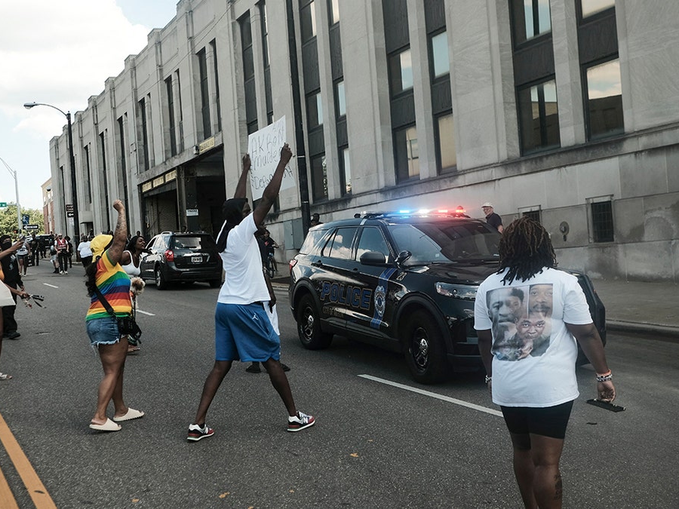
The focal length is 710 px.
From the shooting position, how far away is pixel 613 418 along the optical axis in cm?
592

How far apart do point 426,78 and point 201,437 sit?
1857 centimetres

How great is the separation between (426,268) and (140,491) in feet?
12.7

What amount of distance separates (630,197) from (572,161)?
195 centimetres

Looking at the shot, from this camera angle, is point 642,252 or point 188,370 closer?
point 188,370

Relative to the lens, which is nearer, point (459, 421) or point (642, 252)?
point (459, 421)

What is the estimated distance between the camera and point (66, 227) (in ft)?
241

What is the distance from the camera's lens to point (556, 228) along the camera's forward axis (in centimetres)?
1805

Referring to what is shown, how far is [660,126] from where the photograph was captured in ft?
50.2

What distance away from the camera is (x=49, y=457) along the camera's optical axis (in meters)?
5.54

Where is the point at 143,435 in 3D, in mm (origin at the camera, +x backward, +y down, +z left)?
(-6044, 1510, 1628)

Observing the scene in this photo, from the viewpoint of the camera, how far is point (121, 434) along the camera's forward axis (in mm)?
6101

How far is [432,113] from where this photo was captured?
22.6 meters

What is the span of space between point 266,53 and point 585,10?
18.2 meters

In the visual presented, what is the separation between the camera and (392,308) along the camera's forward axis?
7750mm

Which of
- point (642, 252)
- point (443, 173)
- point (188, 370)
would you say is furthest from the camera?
point (443, 173)

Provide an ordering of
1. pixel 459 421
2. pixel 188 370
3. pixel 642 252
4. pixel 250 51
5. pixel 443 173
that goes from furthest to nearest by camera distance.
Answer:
pixel 250 51, pixel 443 173, pixel 642 252, pixel 188 370, pixel 459 421

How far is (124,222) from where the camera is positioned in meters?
5.95

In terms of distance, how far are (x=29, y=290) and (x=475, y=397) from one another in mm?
18698

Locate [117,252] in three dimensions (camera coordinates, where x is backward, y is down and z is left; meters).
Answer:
(-6.25, -0.02, 1.91)

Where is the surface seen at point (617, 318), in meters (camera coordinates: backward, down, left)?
(-11.06, 1.01, -4.38)

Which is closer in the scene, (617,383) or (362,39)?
(617,383)

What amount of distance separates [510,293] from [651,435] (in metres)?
2.84
